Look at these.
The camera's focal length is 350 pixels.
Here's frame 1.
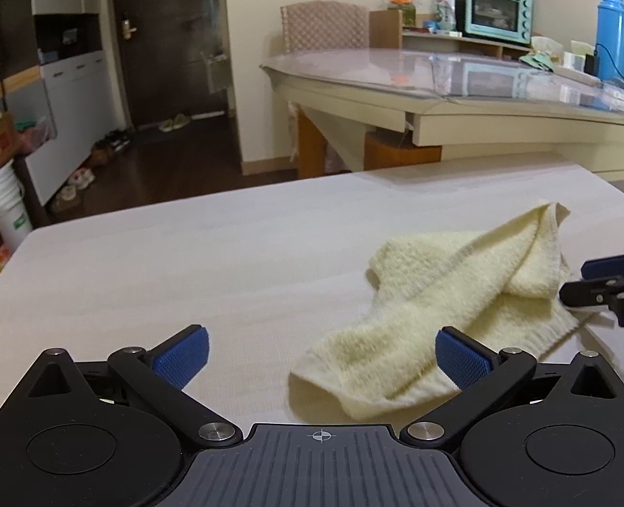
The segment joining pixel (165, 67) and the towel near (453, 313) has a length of 3318 mm.
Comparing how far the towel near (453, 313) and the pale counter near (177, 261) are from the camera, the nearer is the towel.
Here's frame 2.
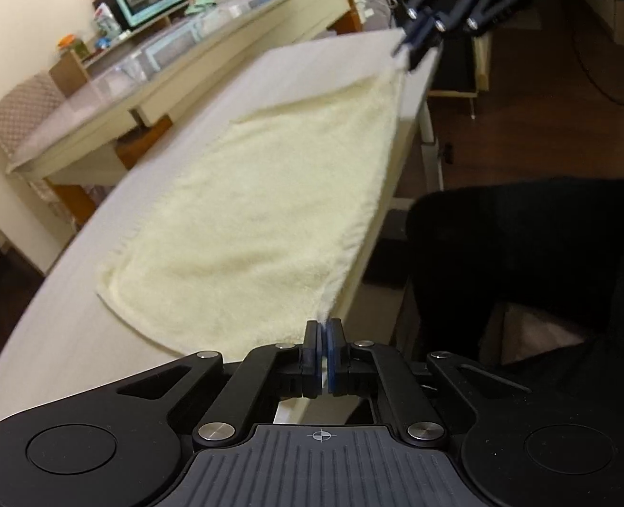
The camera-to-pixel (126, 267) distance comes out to 301 mm.
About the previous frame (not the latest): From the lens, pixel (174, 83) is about 2768 mm away.
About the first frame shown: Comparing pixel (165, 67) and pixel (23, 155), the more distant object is pixel (165, 67).
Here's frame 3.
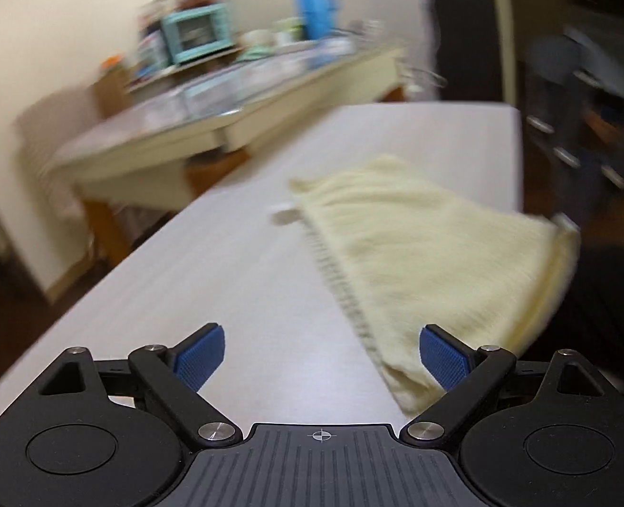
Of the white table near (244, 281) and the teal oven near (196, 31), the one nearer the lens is the white table.
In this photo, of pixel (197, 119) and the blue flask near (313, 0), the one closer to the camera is pixel (197, 119).
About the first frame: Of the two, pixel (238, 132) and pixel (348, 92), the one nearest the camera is pixel (348, 92).
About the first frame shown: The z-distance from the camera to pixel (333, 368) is 180 mm.
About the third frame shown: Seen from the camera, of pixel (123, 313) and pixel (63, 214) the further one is pixel (63, 214).
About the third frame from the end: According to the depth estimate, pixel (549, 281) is 197 mm from the camera.
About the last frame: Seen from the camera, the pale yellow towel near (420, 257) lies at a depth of 265 mm.
